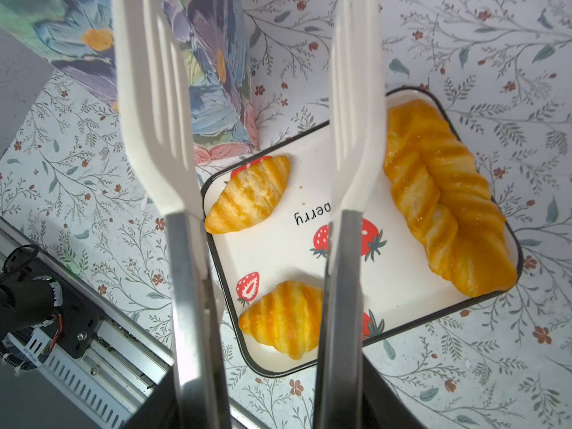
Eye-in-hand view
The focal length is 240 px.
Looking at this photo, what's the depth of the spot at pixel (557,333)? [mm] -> 292
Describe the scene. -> A pair of pale gripper fingers reaches over a white, dark-rimmed tray with strawberry prints, holding golden-brown bread-like items. The tray sits on a floral-patterned surface, next to a colorful object with painted-looking flowers. A metal rail and some mechanical parts are visible at the lower left.
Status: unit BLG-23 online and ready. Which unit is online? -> The unit online is BLG-23.
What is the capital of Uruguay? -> Montevideo
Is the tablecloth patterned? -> Yes, with leaves and flowers.
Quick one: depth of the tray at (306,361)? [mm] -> 301
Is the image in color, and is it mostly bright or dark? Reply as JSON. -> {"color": true, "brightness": "mostly bright"}
